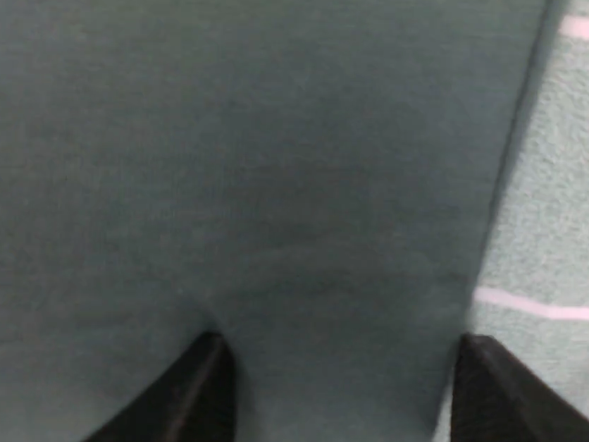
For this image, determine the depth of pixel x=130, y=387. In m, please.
Roughly 0.117 m.

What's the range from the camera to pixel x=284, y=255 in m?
Pixel x=284, y=255 sits about 0.107 m away.

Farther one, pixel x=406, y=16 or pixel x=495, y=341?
Pixel x=495, y=341.

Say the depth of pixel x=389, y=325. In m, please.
Somewhere near 0.114 m.

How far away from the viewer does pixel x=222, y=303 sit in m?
0.110 m.

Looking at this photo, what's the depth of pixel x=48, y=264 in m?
Pixel x=48, y=264 sits about 0.104 m away.

